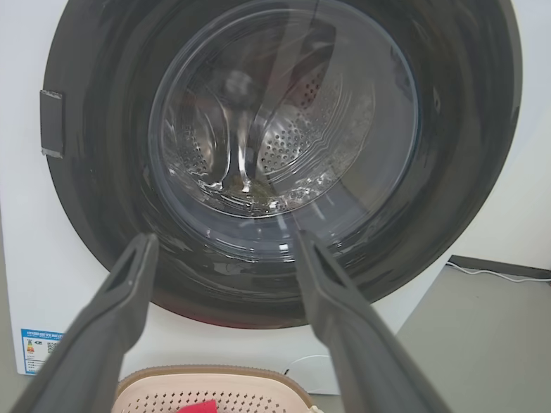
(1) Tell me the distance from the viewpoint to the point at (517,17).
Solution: 36.8 cm
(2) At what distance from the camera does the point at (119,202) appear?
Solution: 37.0 cm
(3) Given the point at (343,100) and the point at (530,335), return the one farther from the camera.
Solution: The point at (530,335)
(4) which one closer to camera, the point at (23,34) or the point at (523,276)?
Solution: The point at (23,34)
